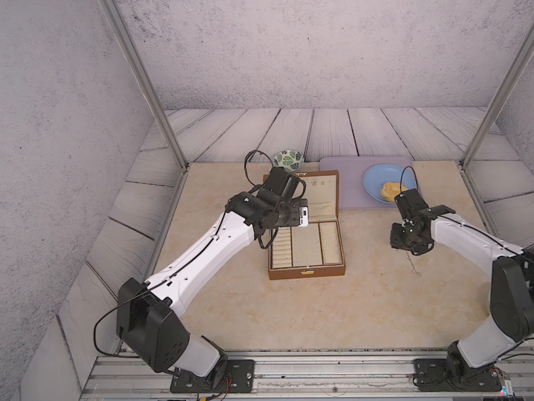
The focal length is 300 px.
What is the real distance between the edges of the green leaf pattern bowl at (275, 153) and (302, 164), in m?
0.117
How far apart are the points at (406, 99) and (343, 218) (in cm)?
47.1
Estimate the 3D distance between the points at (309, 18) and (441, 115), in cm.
59.0
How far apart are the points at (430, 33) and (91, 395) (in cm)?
131.7
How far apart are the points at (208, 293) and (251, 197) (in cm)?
47.7
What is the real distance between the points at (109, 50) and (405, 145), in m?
1.040
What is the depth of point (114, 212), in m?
0.830
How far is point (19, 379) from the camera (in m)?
0.567
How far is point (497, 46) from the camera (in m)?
0.918
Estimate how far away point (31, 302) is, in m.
0.586
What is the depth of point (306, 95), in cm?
104.2
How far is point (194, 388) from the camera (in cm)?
72.7
